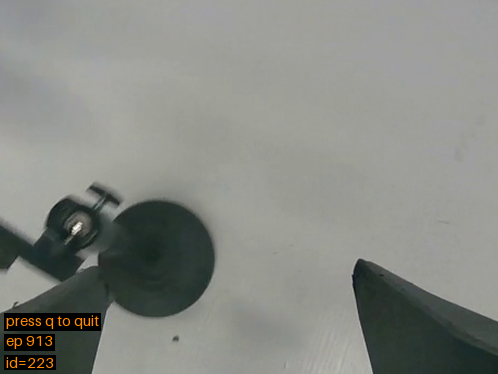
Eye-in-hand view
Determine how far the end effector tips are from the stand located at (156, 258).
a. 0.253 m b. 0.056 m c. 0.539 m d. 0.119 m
a.

